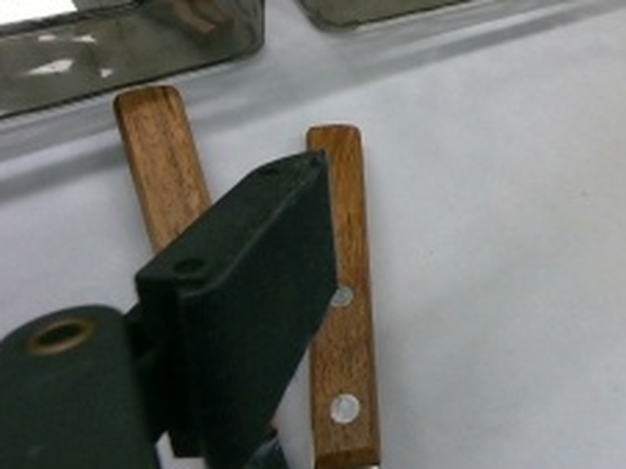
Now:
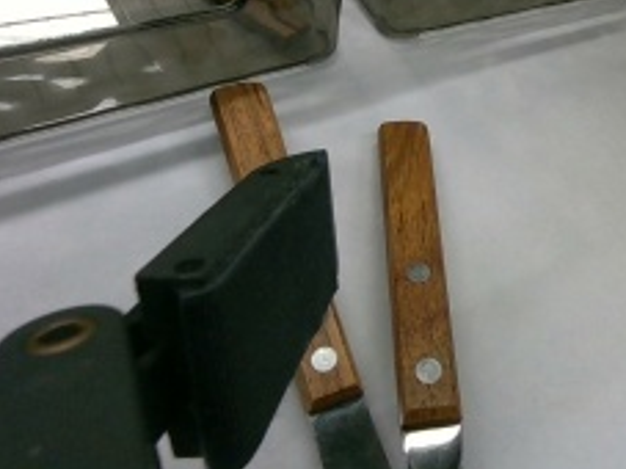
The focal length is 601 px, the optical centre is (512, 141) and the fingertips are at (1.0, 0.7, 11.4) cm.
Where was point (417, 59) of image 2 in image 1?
[354, 54]
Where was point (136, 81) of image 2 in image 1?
[29, 85]
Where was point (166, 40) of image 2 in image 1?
[67, 38]
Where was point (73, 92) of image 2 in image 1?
out of view
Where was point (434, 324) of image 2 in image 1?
[353, 354]
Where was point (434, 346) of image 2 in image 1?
[352, 380]
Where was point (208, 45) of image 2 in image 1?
[117, 43]
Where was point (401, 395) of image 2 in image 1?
[314, 436]
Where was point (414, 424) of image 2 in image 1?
out of view
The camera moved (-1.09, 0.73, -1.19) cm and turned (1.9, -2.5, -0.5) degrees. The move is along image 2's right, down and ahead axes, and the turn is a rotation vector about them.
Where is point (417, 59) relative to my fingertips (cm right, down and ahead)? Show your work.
In image 1: (354, 54)
Lens distortion: small
Corrected for the turn = (354, 54) rotated by (-1.9, 2.5, 0.5) degrees = (383, 74)
Parallax in x = 383 - 417 = -34 px
Pixels from centre = 383 - 512 = -129 px
Depth = (focal length × move right - pixels from centre × move ahead) / parallax = (601 × (-1.09) - (-129) × (-1.19)) / (-34) = (-655.09 - 153.51) / (-34) = -808.6 / (-34) = 23.8 cm
Right of the camera = (x - centre x) × depth / focal length = (417 - 512) × 23.8 / 601 = -3.8 cm
Down from the camera = (y - centre y) × depth / focal length = (59 - 141) × 23.8 / 601 = -3.2 cm
From the fingertips = (right, down, depth) - fingertips = (-3.8, -3.2, 23.8) - (1.0, 0.7, 11.4) = (-4.8, -3.9, 12.4) cm
Between the fingers? no
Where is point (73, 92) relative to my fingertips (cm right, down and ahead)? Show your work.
In image 1: out of view, so can't triangulate
Depth by eye ≈ 16.1 cm
Right of the camera = (x - centre x) × depth / focal length = (73 - 512) × 16.1 / 601 = -11.8 cm
Down from the camera = (y - centre y) × depth / focal length = (92 - 141) × 16.1 / 601 = -1.3 cm
From the fingertips = (right, down, depth) - fingertips = (-11.8, -1.3, 16.1) - (1.0, 0.7, 11.4) = (-12.8, -2.0, 4.7) cm
Between the fingers? no
